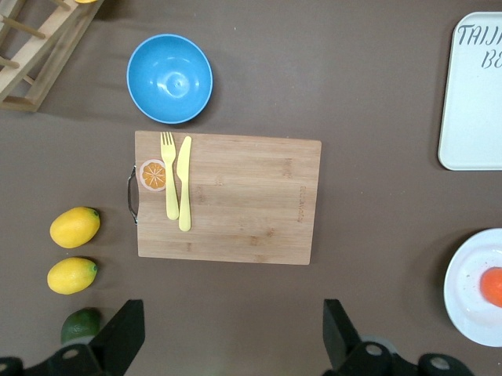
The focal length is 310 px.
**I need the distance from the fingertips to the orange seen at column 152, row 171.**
42.6 centimetres.

